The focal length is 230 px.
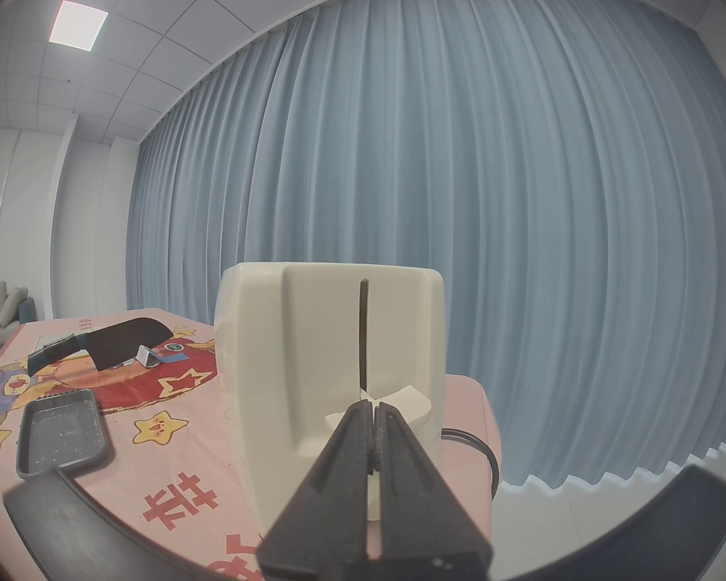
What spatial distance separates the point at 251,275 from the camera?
0.083m

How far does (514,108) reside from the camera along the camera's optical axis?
0.644 m

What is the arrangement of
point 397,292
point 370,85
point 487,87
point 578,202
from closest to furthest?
point 397,292 < point 578,202 < point 487,87 < point 370,85

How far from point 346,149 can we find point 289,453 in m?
1.104

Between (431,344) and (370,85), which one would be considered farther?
(370,85)

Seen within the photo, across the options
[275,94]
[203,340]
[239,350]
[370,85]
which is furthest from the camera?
[275,94]

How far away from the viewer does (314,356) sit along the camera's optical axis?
3.81 inches

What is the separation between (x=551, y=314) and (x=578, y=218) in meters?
0.363

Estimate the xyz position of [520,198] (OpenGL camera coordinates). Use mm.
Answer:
(563, 331, -689)

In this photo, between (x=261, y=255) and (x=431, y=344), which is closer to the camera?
(x=431, y=344)

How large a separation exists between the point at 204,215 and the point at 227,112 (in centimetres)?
78.7

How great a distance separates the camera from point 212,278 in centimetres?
137.5

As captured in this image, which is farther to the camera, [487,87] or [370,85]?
[370,85]

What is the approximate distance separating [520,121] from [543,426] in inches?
47.81

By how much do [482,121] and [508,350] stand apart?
88.5 cm

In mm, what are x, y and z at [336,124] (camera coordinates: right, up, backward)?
(-136, 791, -954)

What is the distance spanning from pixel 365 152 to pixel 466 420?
1.007m

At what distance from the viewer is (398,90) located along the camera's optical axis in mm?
799

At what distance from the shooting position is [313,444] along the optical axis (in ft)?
0.314

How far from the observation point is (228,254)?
49.95 inches

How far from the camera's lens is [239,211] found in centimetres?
121.5

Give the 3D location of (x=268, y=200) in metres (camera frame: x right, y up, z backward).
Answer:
(-0.503, 0.476, -1.132)

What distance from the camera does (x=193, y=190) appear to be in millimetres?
1464
